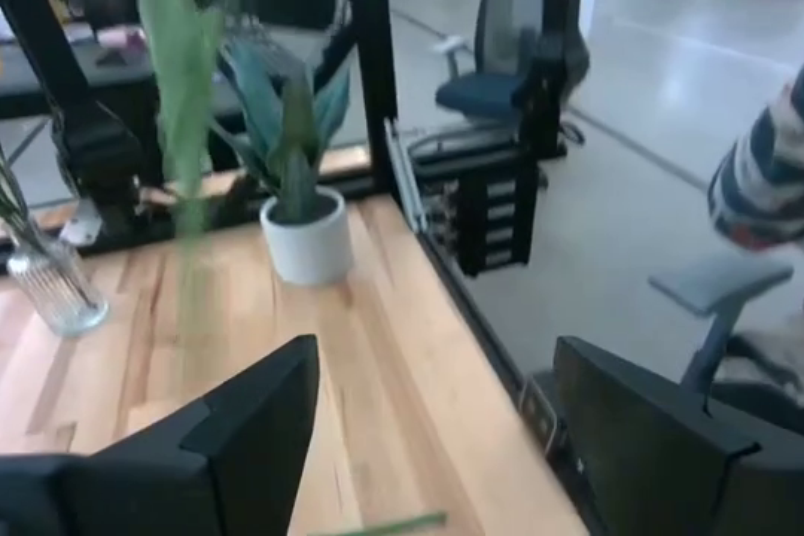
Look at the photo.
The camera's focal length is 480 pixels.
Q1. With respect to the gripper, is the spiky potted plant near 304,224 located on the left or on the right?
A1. Left

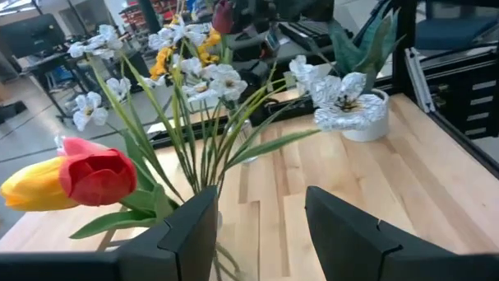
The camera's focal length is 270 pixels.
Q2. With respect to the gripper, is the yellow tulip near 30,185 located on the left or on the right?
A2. Left

